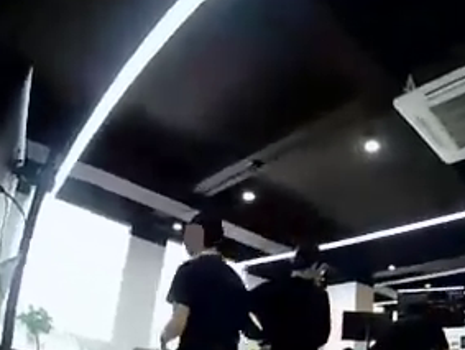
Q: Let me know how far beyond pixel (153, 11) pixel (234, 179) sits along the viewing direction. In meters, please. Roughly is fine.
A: 1.8 m
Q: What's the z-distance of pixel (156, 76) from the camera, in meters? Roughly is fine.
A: 2.8 m
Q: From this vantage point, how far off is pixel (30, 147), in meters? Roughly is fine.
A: 3.7 m
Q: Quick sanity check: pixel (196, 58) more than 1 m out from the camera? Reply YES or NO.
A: YES
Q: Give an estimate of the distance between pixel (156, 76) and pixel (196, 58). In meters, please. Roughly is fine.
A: 0.4 m
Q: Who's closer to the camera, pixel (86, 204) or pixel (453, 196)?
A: pixel (453, 196)
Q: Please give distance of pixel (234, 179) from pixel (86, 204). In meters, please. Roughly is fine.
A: 2.3 m
